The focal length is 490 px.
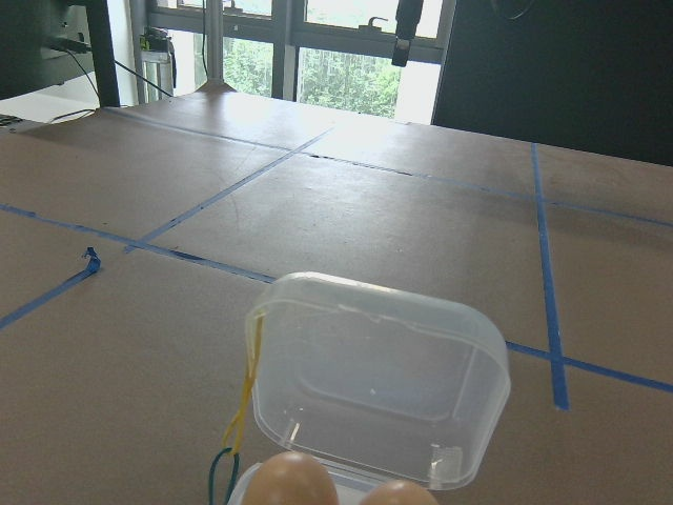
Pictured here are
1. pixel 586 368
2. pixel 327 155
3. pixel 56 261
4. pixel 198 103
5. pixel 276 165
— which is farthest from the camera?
pixel 198 103

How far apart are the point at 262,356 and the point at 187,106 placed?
0.980 metres

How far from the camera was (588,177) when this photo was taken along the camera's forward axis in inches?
34.57

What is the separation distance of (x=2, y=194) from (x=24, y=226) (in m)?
0.107

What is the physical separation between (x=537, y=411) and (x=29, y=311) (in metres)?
0.386

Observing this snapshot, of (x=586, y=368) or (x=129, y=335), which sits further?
(x=586, y=368)

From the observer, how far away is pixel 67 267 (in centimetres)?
44.2

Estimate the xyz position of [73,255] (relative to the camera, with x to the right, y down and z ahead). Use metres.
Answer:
(-0.250, 0.000, 0.464)

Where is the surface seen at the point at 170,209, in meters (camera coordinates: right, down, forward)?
(-0.196, -0.054, 0.578)

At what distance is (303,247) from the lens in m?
0.526

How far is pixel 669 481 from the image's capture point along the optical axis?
0.295 m

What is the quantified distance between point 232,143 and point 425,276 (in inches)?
19.47

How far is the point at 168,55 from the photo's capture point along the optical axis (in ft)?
3.888

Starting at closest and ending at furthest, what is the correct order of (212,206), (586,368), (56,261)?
(586,368)
(56,261)
(212,206)

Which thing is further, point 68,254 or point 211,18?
point 211,18

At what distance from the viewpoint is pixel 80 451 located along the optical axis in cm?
27.3

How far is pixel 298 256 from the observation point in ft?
1.665

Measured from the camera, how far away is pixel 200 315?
1.308 feet

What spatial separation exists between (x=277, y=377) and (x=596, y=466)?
0.215 meters

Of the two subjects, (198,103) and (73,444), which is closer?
(73,444)

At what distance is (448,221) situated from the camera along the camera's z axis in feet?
2.085

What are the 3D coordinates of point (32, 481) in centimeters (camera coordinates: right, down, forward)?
(-16.0, 11.8, 25.4)

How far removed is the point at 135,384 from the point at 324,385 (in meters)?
0.159
